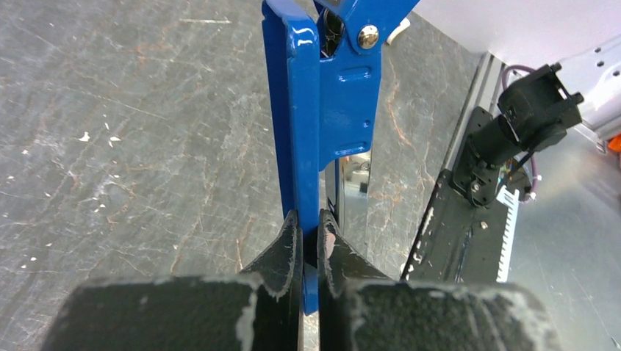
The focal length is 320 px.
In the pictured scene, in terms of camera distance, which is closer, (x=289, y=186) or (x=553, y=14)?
(x=289, y=186)

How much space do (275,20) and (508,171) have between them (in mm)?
517

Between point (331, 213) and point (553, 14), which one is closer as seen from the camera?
point (331, 213)

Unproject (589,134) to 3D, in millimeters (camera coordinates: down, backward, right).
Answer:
(-87, -649, 584)

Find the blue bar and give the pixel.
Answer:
(301, 139)

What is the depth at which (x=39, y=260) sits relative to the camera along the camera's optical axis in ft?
0.834

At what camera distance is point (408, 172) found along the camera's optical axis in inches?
16.98

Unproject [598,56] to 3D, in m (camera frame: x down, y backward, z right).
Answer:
(-0.132, -0.343, 0.318)

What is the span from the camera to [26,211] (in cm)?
26.7

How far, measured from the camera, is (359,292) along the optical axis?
0.033 meters

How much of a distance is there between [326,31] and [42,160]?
317 mm

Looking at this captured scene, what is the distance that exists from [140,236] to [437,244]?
32.8 cm

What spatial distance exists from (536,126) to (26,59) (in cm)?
57.0

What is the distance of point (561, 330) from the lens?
1.278 feet

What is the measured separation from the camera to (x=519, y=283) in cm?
40.1

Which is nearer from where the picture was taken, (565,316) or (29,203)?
(29,203)

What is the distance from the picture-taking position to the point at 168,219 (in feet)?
0.987

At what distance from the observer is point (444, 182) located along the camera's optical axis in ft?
1.456
